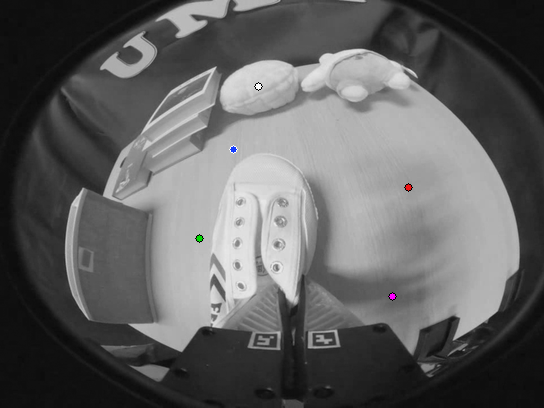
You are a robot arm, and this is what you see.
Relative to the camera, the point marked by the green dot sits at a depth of 28.3 cm.
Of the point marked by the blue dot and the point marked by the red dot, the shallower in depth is the point marked by the red dot.
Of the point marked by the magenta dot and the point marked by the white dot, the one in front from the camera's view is the point marked by the magenta dot.
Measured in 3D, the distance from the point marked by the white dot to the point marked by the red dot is 30.8 cm.
